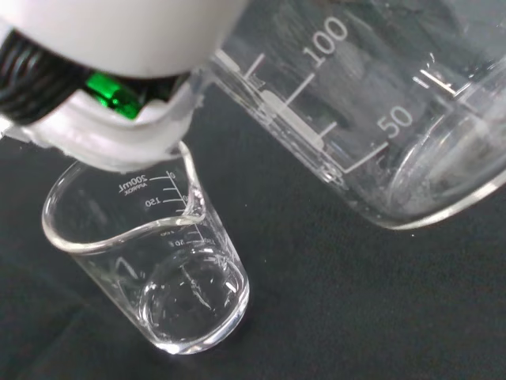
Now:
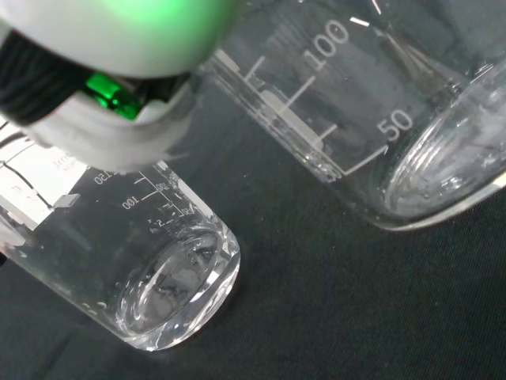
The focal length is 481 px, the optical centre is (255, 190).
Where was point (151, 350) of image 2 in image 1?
[171, 353]
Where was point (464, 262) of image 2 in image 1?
[423, 359]
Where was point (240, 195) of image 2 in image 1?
[242, 224]
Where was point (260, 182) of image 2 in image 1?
[261, 217]
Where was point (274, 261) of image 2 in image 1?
[279, 305]
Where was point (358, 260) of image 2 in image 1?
[349, 330]
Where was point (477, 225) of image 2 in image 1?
[434, 333]
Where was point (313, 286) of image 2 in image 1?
[313, 340]
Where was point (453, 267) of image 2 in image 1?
[415, 361]
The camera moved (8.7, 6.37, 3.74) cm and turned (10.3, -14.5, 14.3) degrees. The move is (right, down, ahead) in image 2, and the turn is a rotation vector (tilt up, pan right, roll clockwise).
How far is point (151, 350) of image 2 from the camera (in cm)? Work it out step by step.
In image 1: (171, 353)
Lens distortion: small
Corrected for the turn = (171, 353) rotated by (-10.3, 14.5, -14.3) degrees = (349, 458)
Disparity in x = 349 - 151 = 198 px
Pixels from centre = 349 - 255 = 94 px
Depth = (focal length · move right - pixels from centre · move ahead) / disparity = (481 · 8.7 - 94 · 3.74) / 198 = (4184.7 - 351.56) / 198 = 3833.14 / 198 = 19.4 cm
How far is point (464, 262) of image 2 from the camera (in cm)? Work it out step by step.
In image 1: (423, 359)
Lens distortion: small
Corrected for the turn = (423, 359) rotated by (-10.3, 14.5, -14.3) degrees = (659, 422)
Disparity in x = 659 - 464 = 195 px
Pixels from centre = 659 - 255 = 404 px
Depth = (focal length · move right - pixels from centre · move ahead) / disparity = (481 · 8.7 - 404 · 3.74) / 195 = (4184.7 - 1510.96) / 195 = 2673.74 / 195 = 13.7 cm
